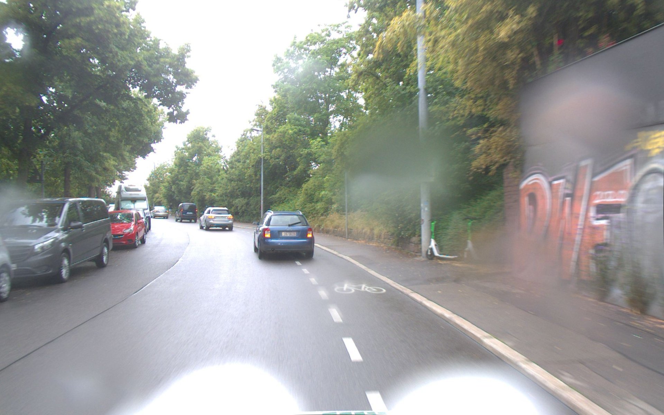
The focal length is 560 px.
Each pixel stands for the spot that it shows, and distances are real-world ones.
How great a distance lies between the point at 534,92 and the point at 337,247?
10.7 meters

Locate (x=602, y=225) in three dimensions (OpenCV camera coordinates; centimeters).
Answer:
(400, 31, 842)

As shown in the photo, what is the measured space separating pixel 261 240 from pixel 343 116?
24.3 meters

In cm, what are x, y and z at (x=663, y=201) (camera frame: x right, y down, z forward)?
(415, -3, 712)

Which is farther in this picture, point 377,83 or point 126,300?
point 377,83

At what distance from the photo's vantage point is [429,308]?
8.80 m

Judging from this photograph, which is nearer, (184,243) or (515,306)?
(515,306)

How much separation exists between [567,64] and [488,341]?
22.9 feet

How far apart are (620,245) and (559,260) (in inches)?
62.7

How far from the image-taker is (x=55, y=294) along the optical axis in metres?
10.7

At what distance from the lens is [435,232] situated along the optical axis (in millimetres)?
16050

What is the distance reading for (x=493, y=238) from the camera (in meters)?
14.2

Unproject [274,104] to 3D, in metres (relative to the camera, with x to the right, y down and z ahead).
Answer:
(-5.63, -8.46, 49.58)

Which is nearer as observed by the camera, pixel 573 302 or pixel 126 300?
pixel 573 302

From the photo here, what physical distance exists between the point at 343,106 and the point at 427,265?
88.9 ft

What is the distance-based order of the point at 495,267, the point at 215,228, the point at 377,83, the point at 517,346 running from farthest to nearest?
the point at 215,228
the point at 377,83
the point at 495,267
the point at 517,346

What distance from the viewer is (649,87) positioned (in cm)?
749

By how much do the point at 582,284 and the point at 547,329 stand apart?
2.50m

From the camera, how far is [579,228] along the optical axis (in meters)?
9.04

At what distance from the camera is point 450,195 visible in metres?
16.5

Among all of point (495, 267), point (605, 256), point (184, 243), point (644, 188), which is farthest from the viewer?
point (184, 243)

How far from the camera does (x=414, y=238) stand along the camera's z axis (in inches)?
698

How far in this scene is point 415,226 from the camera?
1820 centimetres
